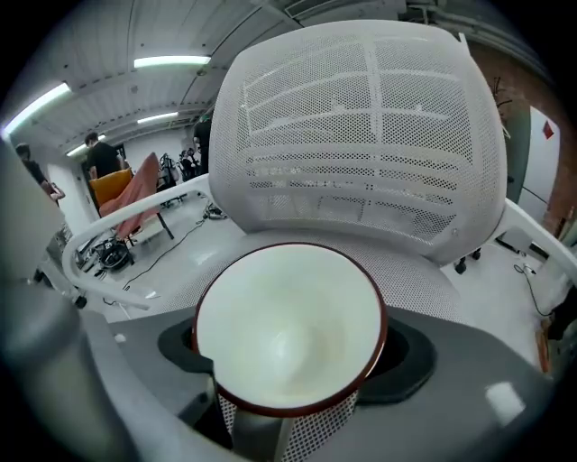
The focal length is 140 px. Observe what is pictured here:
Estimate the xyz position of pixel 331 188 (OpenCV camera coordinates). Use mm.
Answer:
(65, -71, 196)

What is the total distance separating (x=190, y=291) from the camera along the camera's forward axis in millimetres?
165

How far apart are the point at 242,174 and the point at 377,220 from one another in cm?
23.7

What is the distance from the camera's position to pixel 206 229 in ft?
4.062

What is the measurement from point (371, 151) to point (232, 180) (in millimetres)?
225

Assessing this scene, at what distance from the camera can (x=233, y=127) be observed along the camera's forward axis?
0.184 metres

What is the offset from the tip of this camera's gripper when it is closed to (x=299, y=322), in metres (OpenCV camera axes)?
(0.013, -0.004, -0.037)

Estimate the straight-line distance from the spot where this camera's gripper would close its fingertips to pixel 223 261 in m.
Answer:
0.153

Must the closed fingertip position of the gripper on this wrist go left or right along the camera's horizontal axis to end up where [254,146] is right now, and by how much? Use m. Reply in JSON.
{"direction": "left", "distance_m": 0.047}

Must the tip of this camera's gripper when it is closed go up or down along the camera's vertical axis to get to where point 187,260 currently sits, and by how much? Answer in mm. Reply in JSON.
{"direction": "down", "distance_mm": 134}

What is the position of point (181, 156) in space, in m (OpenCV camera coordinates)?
(-3.332, -2.444, 3.258)

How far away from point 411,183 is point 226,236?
1.173m

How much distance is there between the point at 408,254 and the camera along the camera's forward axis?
7.50 inches

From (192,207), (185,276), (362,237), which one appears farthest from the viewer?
(192,207)

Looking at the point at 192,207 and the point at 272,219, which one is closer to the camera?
the point at 272,219

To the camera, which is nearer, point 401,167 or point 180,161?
point 401,167

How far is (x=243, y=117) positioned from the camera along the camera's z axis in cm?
17.7

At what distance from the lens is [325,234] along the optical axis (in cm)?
25.0

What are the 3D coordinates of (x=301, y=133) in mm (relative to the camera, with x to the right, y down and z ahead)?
(19, -145, 169)

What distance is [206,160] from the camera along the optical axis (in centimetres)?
223.1

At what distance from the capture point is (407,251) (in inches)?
7.66

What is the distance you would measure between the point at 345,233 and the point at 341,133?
0.163 metres

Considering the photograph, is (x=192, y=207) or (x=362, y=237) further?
(x=192, y=207)

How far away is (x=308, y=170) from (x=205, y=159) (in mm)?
2945

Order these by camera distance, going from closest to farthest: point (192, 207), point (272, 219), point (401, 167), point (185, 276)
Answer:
point (401, 167)
point (272, 219)
point (185, 276)
point (192, 207)

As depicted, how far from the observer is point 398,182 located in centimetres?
14.7

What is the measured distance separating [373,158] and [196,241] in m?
1.312
